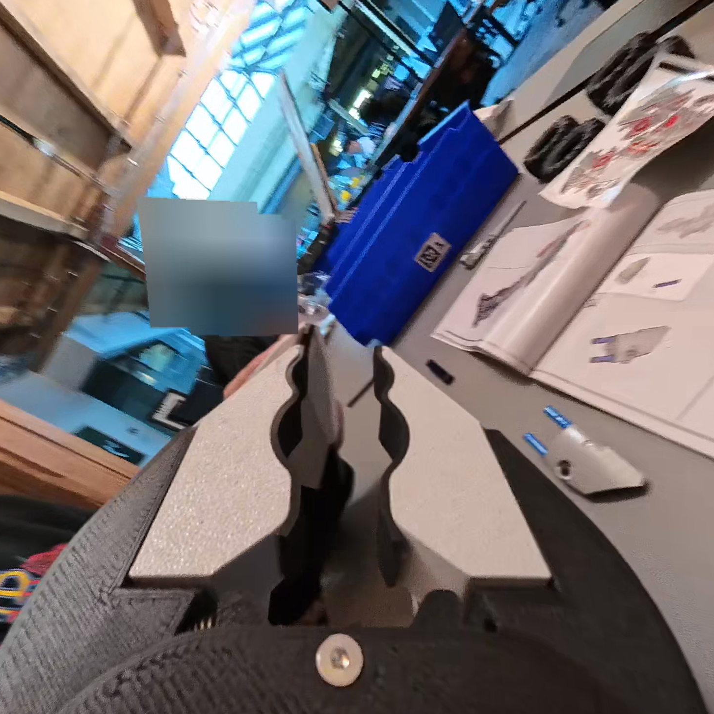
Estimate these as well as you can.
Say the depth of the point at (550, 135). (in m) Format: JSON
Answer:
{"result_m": 0.428}
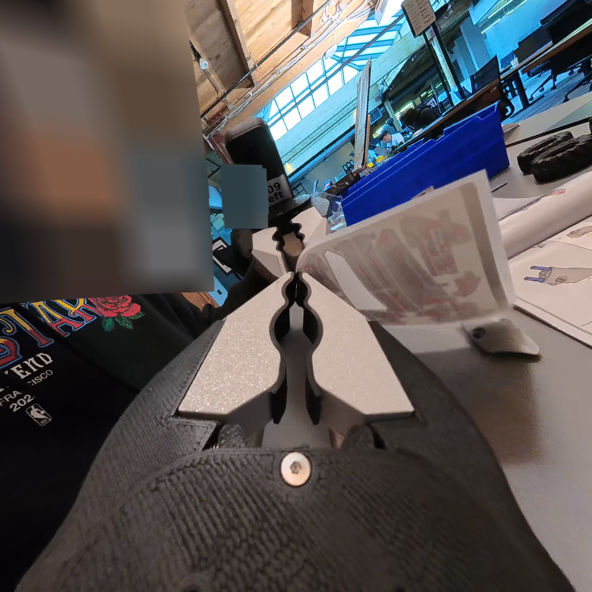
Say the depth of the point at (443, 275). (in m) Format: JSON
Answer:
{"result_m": 0.117}
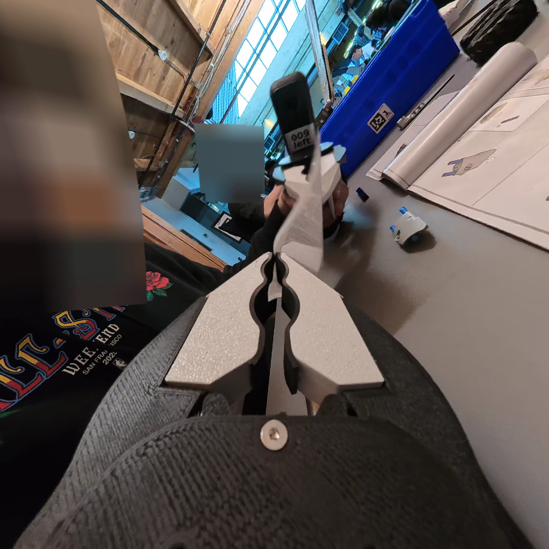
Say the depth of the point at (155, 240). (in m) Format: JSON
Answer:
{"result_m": 0.886}
